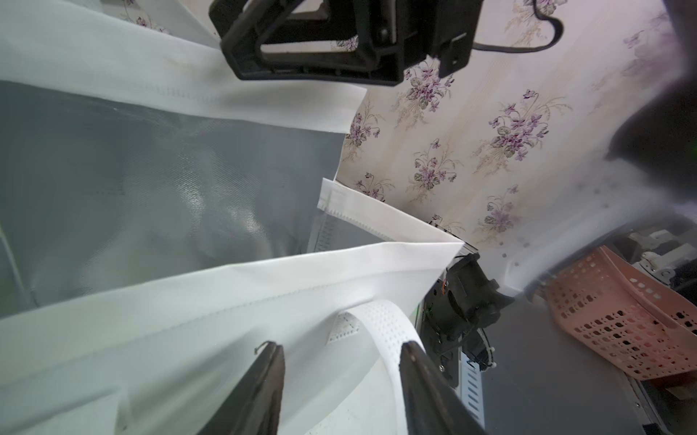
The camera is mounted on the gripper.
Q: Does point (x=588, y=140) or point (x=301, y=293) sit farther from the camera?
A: Point (x=588, y=140).
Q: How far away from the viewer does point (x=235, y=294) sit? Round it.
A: 9 centimeters.
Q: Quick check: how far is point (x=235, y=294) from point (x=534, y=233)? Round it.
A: 38 centimeters.
